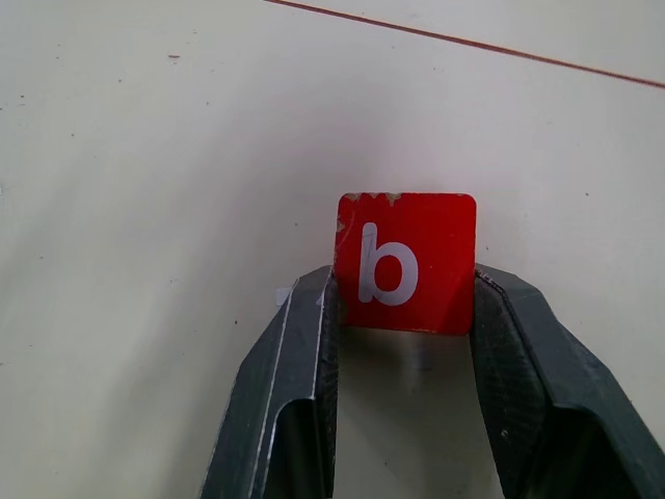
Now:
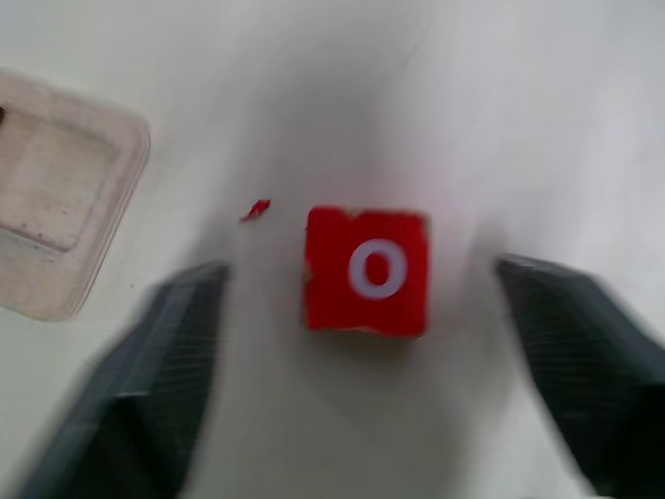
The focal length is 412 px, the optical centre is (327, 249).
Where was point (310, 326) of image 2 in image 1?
moved
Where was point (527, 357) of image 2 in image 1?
on the gripper
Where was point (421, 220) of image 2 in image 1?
moved
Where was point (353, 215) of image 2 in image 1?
moved
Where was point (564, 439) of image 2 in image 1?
on the gripper
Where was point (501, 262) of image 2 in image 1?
on the gripper
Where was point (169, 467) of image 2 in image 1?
on the gripper
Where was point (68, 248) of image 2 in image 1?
out of view
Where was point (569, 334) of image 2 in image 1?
on the gripper
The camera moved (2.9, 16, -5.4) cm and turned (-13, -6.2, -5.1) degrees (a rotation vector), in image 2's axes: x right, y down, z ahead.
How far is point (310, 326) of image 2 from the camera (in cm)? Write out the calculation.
In image 1: it moved, so can't triangulate
Estimated depth ≈ 9.6 cm
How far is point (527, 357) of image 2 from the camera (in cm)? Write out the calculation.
In image 1: it moves with the camera, so can't triangulate
Estimated depth ≈ 8.5 cm
